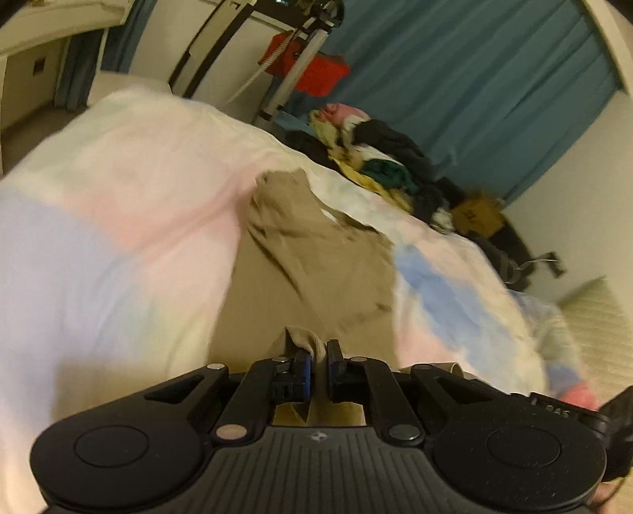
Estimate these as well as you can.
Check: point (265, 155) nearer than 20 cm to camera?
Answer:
no
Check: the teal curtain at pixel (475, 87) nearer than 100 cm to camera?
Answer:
no
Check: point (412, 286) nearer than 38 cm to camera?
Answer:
no
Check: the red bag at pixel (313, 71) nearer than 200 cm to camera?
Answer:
yes
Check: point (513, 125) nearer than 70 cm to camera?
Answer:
no
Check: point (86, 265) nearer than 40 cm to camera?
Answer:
yes
